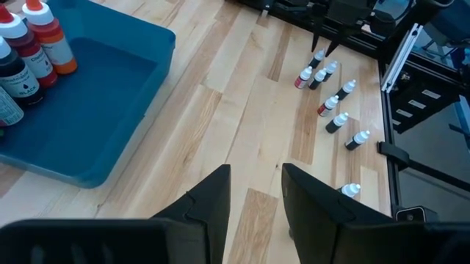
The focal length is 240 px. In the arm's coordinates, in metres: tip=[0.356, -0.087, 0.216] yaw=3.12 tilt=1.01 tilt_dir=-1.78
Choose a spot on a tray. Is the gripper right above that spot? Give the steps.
Tray: pixel (66, 143)
Spot straight below the gripper: (193, 255)
Gap right in the image ≈ -0.181 m
Gap up in the image ≈ 0.123 m
Image right, in the arm's axes = (cos(yaw), sin(yaw)) = (cos(3.12), sin(3.12)) = (-1.000, 0.022)
Image up, in the arm's axes = (-sin(yaw), cos(yaw)) = (-0.022, -1.000)
Move = gap right · image right + gap up · image up = -0.181 · (-1.000, 0.022) + 0.123 · (-0.022, -1.000) = (0.178, -0.127) m
Goal = tip + move = (0.356, -0.087) + (0.178, -0.127) = (0.534, -0.214) m
Distance to move = √(0.178² + (-0.127)²) = 0.219 m
Lined up (within 0.02 m)? 0.219 ≥ 0.02, so no
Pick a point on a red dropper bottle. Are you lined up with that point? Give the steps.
Red dropper bottle: pixel (18, 36)
Spot straight below the gripper: (193, 255)
Gap right in the image ≈ -0.237 m
Gap up in the image ≈ 0.202 m
Image right, in the arm's axes = (cos(yaw), sin(yaw)) = (cos(3.12), sin(3.12)) = (-1.000, 0.022)
Image up, in the arm's axes = (-sin(yaw), cos(yaw)) = (-0.022, -1.000)
Move = gap right · image right + gap up · image up = -0.237 · (-1.000, 0.022) + 0.202 · (-0.022, -1.000) = (0.233, -0.207) m
Goal = tip + move = (0.356, -0.087) + (0.233, -0.207) = (0.589, -0.294) m
Distance to move = √(0.233² + (-0.207)²) = 0.312 m
Lined up (within 0.02 m)? 0.312 ≥ 0.02, so no
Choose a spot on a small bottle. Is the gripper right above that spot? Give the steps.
Small bottle: pixel (42, 23)
Spot straight below the gripper: (193, 255)
Gap right in the image ≈ -0.225 m
Gap up in the image ≈ 0.231 m
Image right, in the arm's axes = (cos(yaw), sin(yaw)) = (cos(3.12), sin(3.12)) = (-1.000, 0.022)
Image up, in the arm's axes = (-sin(yaw), cos(yaw)) = (-0.022, -1.000)
Move = gap right · image right + gap up · image up = -0.225 · (-1.000, 0.022) + 0.231 · (-0.022, -1.000) = (0.220, -0.236) m
Goal = tip + move = (0.356, -0.087) + (0.220, -0.236) = (0.576, -0.323) m
Distance to move = √(0.220² + (-0.236)²) = 0.323 m
Lined up (within 0.02 m)? 0.323 ≥ 0.02, so no
